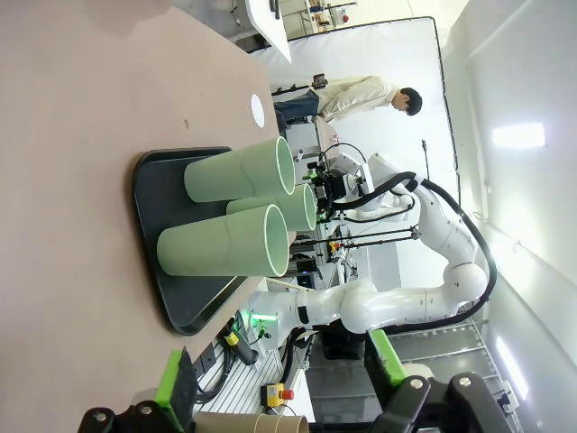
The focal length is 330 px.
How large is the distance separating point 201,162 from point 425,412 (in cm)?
44.1

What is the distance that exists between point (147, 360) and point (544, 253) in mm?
3424

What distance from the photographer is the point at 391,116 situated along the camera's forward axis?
315.5cm

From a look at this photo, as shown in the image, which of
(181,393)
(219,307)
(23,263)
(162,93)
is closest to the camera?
(181,393)

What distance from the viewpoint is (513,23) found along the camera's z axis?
2273 millimetres

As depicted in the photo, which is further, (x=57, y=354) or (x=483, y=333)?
(x=483, y=333)

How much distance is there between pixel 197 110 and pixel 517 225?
361.9 centimetres

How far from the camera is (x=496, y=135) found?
3126 millimetres

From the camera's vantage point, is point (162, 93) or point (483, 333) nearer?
point (162, 93)

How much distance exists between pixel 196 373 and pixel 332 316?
42.7 centimetres

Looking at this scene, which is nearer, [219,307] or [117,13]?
[117,13]

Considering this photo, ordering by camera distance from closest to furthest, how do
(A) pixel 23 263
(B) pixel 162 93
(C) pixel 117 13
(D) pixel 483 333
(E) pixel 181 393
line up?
(E) pixel 181 393
(A) pixel 23 263
(C) pixel 117 13
(B) pixel 162 93
(D) pixel 483 333

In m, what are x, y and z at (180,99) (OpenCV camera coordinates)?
(-0.167, -0.203, 0.493)

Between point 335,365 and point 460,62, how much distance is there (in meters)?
4.338

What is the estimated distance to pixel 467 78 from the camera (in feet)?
11.942

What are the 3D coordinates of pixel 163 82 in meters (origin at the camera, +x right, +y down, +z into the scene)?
(-0.182, -0.216, 0.447)

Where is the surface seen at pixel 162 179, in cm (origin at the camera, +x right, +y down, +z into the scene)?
(-16.6, -6.0, 42.9)

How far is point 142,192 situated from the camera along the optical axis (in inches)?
15.12

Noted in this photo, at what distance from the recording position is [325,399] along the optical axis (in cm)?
343.7

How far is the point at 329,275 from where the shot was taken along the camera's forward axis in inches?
110.86

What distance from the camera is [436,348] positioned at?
360.7 cm

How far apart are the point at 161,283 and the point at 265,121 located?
668mm

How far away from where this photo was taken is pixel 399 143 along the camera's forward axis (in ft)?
10.598
